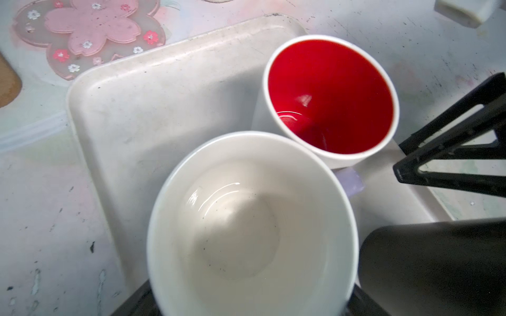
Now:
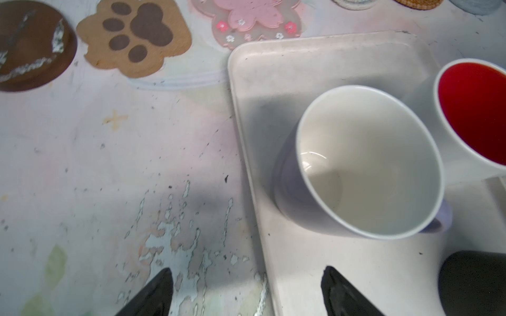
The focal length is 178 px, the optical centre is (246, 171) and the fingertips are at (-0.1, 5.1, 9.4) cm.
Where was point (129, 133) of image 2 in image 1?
out of view
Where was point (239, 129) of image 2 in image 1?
[98, 179]
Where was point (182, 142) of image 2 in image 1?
[22, 220]
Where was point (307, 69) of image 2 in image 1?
[177, 81]
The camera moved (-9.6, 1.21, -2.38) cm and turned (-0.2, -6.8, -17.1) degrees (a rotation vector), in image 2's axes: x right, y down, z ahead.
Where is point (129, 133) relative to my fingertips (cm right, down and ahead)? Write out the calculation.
Match in image 1: out of view, so can't triangulate
Depth by eye ≈ 18.2 cm
Right of the camera ≈ -12.0 cm
Down from the camera ≈ -3.7 cm
Offset = (right, down, depth) − fingertips = (-12.0, -3.7, 18.2) − (-0.1, 5.1, 9.4) = (-11.9, -8.8, 8.8) cm
Between the fingers? no
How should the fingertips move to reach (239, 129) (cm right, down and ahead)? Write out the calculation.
Match in image 1: (98, 179)
Lens distortion: small
Corrected for the turn = (98, 179) rotated by (0.2, 6.8, 17.1) degrees = (134, 140)
Disparity in x = 134 − 239 = -105 px
Pixels from centre = 134 − 246 = -112 px
Depth = (focal length × move right − pixels from centre × move ahead) / disparity = (178 × (-9.6) − (-112) × (-2.38)) / (-105) = (-1708.8 − 266.56) / (-105) = -1975.36 / (-105) = 18.8 cm
Right of the camera ≈ -0.8 cm
Down from the camera ≈ -4.1 cm
Offset = (right, down, depth) − fingertips = (-0.8, -4.1, 18.8) − (-0.1, 5.1, 9.4) = (-0.7, -9.2, 9.4) cm
Between the fingers? no
